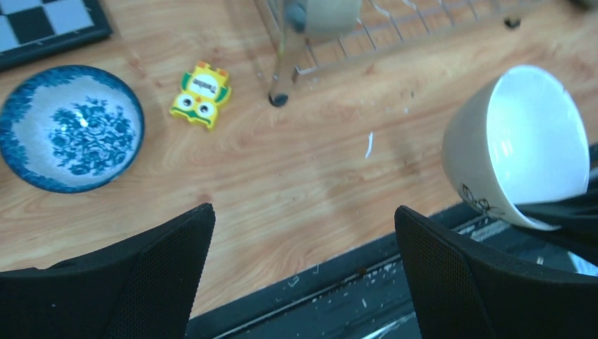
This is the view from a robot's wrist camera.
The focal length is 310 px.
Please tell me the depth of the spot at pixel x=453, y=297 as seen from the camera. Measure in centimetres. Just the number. 9.0
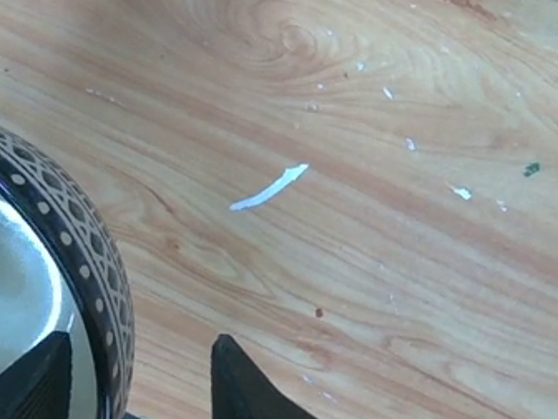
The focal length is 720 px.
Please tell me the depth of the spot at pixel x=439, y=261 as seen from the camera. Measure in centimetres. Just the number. 28.2
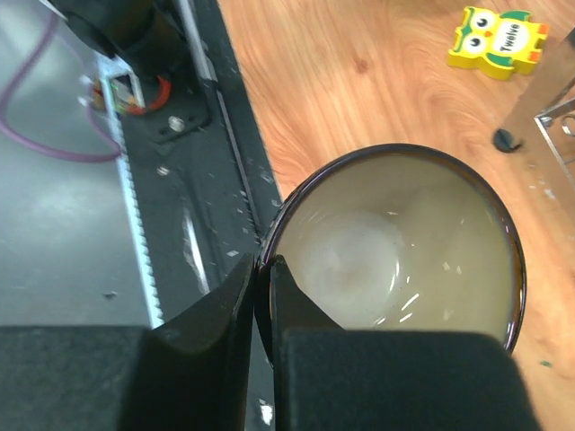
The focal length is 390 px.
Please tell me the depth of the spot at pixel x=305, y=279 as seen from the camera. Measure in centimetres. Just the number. 17.7
